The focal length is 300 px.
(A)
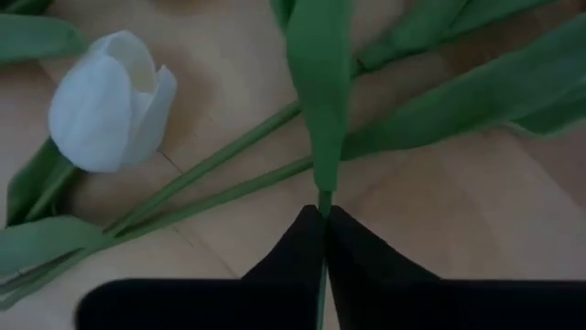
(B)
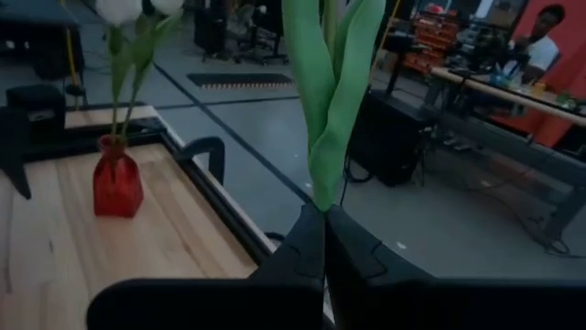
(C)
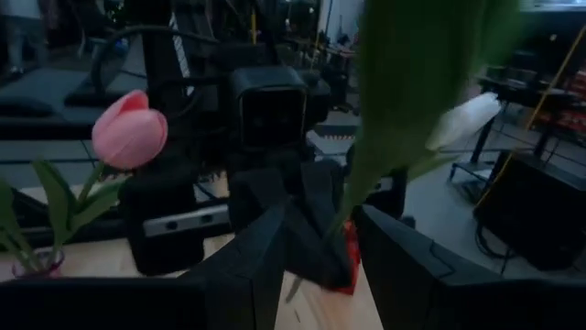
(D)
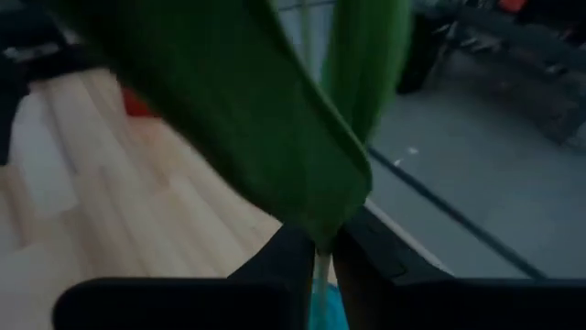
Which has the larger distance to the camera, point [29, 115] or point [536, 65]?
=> point [536, 65]
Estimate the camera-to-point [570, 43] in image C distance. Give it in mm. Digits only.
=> 1968
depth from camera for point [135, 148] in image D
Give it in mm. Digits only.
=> 420
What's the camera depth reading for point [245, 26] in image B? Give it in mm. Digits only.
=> 4555
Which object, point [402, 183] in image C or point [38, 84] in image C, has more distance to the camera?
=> point [38, 84] in image C
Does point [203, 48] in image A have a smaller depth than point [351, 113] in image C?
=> Yes
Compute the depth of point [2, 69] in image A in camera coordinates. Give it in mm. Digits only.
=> 117
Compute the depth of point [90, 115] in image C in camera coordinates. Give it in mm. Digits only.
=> 760
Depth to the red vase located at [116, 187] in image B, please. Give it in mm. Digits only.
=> 403
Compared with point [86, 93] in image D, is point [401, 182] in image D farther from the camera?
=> Yes
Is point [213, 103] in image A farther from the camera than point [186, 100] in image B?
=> No
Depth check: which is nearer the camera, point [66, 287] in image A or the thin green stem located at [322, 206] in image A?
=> thin green stem located at [322, 206] in image A
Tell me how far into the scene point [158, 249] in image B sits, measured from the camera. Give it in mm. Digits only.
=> 387
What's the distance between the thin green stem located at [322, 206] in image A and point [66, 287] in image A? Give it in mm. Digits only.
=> 136
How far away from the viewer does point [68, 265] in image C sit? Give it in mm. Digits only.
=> 422
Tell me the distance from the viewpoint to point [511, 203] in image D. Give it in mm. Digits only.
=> 1594
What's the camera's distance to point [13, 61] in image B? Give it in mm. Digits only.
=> 2826
